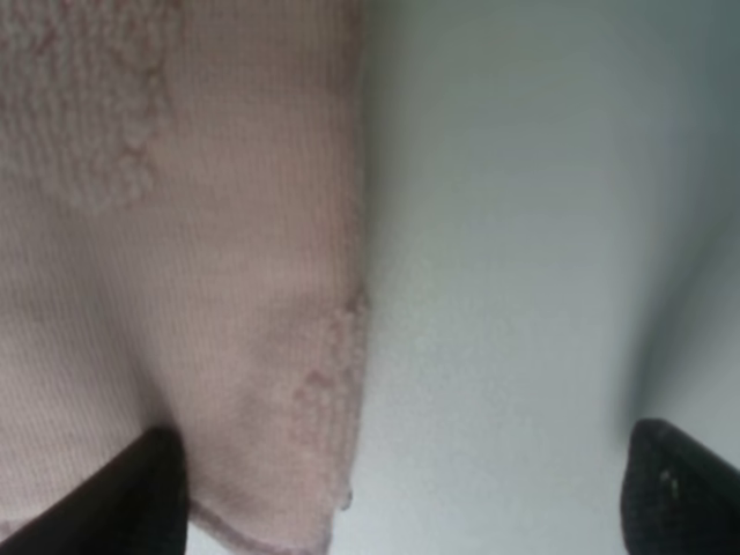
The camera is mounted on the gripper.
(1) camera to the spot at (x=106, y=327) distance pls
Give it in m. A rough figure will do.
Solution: 0.10 metres
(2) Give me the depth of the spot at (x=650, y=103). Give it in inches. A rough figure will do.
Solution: 4 inches
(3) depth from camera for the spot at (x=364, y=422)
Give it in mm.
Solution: 115 millimetres
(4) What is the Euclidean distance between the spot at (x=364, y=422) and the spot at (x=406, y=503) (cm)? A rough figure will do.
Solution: 2 centimetres
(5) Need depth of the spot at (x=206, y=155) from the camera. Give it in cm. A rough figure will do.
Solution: 9 centimetres
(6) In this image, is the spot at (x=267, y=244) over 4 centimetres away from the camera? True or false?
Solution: true
